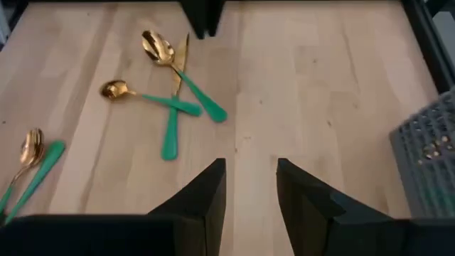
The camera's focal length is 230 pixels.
(1) In the wrist view, how should the gripper be shifted to sit in line with the teal-handled spoon at (157, 46)? Reply in plain English.
Solution: 0.127 metres left and 0.051 metres up should do it.
(2) What is the distance that the fingertips are from the green handle at (217, 113)? Reply in plain English.
Solution: Roughly 0.236 metres.
(3) Am I to the right of the teal handle at (55, 149), meaning I should slide left? (Y/N)
Solution: Y
(4) if the hand moves 0.18 metres straight ahead, does it still fall short of the teal-handled spoon at (157, 46)
(Y/N)
Solution: Y
